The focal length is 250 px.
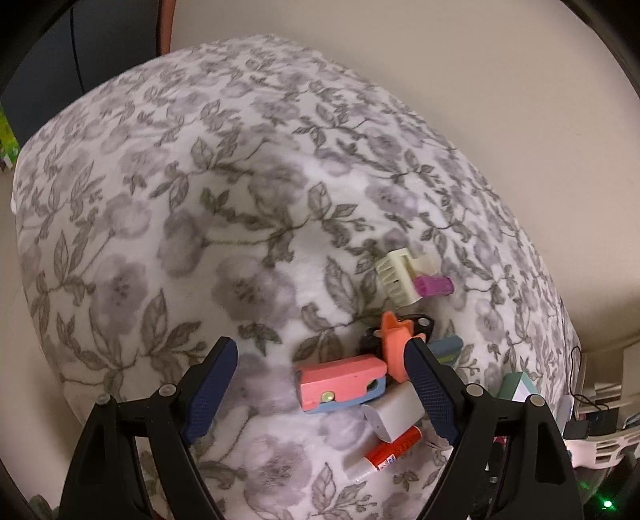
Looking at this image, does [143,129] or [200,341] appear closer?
[200,341]

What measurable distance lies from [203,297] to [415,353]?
0.163 meters

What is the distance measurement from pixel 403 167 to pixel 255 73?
0.310 meters

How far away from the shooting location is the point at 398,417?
171 millimetres

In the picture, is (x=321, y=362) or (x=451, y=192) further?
(x=451, y=192)

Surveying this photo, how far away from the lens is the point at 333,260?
0.755 ft

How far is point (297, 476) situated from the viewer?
15.4cm

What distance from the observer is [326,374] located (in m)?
0.168

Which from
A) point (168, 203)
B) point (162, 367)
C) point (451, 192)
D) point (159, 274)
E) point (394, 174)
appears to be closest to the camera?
point (162, 367)

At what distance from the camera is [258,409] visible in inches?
6.63

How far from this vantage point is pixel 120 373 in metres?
0.141

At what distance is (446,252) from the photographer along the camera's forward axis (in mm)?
280

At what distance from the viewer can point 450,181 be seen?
1.121 feet

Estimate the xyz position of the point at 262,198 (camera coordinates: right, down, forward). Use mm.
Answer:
(-56, -76, 231)

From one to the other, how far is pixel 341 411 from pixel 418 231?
0.707 ft

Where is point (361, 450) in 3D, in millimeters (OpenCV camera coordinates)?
(38, 156, 176)

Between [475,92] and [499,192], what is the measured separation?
0.711 feet

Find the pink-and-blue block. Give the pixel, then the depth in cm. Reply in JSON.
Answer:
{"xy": [339, 383], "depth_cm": 16.8}
